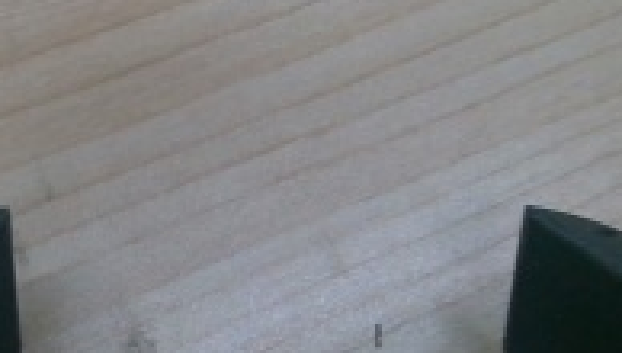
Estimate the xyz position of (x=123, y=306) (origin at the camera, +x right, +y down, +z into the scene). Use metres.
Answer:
(-0.033, 0.023, 0.119)

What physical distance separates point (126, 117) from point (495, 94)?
0.251 ft

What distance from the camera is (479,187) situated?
14.3 cm

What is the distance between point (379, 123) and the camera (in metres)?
0.146

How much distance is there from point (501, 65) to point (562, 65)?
0.013 m

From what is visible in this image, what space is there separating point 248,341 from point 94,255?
0.032 m

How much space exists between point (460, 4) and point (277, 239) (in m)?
0.071

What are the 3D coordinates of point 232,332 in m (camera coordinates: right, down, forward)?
(-0.014, 0.027, 0.121)

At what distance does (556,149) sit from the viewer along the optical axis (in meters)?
0.150

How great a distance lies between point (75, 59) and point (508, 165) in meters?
0.090

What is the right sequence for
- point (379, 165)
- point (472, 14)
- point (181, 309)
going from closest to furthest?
point (181, 309)
point (379, 165)
point (472, 14)

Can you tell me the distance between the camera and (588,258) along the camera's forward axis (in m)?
0.089

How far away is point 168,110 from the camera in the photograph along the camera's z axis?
0.138 metres

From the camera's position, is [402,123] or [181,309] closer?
[181,309]

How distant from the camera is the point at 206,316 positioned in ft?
0.398

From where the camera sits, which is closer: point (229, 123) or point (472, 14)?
point (229, 123)

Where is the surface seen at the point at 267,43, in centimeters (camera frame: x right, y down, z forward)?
(-1.0, -2.8, 15.0)

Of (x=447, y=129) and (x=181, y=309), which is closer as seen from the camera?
(x=181, y=309)

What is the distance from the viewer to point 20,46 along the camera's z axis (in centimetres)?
13.9

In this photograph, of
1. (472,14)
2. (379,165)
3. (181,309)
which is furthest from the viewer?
(472,14)

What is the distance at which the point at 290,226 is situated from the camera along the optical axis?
132 mm

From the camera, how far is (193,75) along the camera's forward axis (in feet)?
0.468
